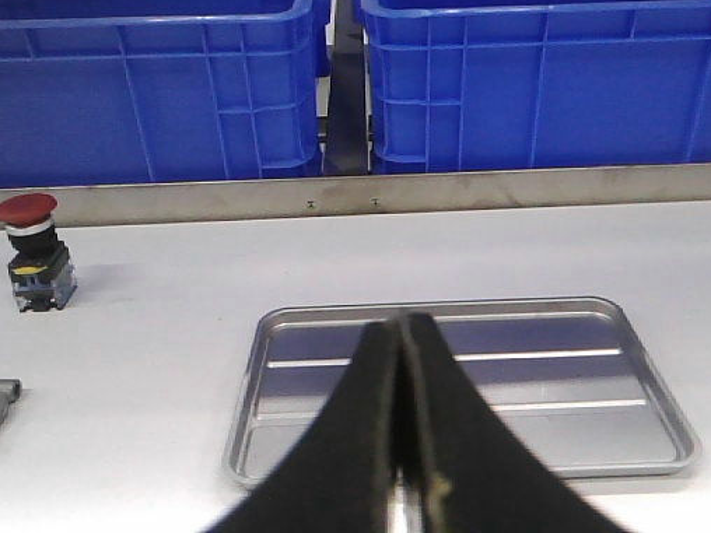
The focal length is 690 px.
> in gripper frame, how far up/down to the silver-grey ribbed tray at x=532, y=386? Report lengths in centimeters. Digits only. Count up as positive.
-18.0
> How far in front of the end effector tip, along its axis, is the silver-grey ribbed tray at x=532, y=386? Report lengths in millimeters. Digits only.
235
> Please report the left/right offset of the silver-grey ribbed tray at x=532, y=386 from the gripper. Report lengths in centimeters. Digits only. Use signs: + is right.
+7.9
